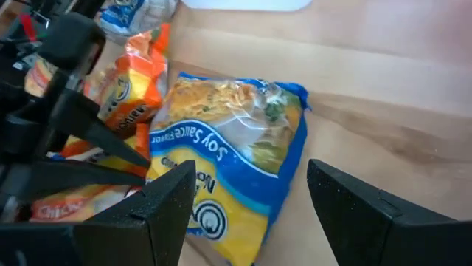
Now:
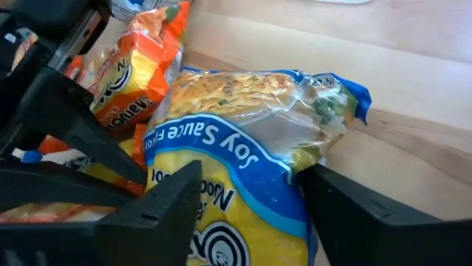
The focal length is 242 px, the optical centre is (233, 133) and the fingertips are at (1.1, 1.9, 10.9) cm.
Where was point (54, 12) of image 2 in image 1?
[67, 50]
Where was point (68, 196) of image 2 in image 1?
[92, 181]
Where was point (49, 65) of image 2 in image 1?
[66, 86]
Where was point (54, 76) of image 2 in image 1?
[74, 95]
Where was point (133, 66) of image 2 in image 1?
[131, 82]
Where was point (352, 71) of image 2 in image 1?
[295, 65]
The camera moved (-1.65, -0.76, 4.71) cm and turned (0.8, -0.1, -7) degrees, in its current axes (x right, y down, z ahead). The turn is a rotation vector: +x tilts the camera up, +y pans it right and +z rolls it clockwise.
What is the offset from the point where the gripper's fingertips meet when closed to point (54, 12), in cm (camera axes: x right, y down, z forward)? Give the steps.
Same point in image 1: (67, 50)
Lens distortion: small
Corrected for the turn = (67, 50) rotated by (-0.8, 0.1, 7) degrees = (80, 34)
Disparity in x = 80 - 54 = 26 px
Pixels from centre = 80 - 233 = -153 px
Depth = (focal length · move right - pixels from centre · move ahead) / disparity = (242 · (-1.65) - (-153) · 4.71) / 26 = (-399.3 - (-720.63)) / 26 = 321.33 / 26 = 12.4 cm
Right of the camera = (x - centre x) · depth / focal length = (54 - 233) · 12.4 / 242 = -9.2 cm
Down from the camera = (y - centre y) · depth / focal length = (12 - 133) · 12.4 / 242 = -6.2 cm
From the fingertips = (right, down, depth) - fingertips = (-9.2, -6.2, 12.4) - (1.1, 1.9, 10.9) = (-10.3, -8.1, 1.5) cm
If I closed now, would that point be between the fingertips? no
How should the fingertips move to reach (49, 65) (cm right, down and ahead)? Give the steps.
Same point in image 1: (66, 86)
Lens distortion: small
Corrected for the turn = (66, 86) rotated by (-0.8, 0.1, 7) degrees = (74, 70)
Disparity in x = 74 - 49 = 25 px
Pixels from centre = 74 - 233 = -159 px
Depth = (focal length · move right - pixels from centre · move ahead) / disparity = (242 · (-1.65) - (-159) · 4.71) / 25 = (-399.3 - (-748.89)) / 25 = 349.59 / 25 = 14.0 cm
Right of the camera ≈ -10.9 cm
Down from the camera ≈ -4.0 cm
From the fingertips = (right, down, depth) - fingertips = (-10.9, -4.0, 14.0) - (1.1, 1.9, 10.9) = (-12.0, -5.9, 3.1) cm
If I closed now, would that point be between the fingertips? no
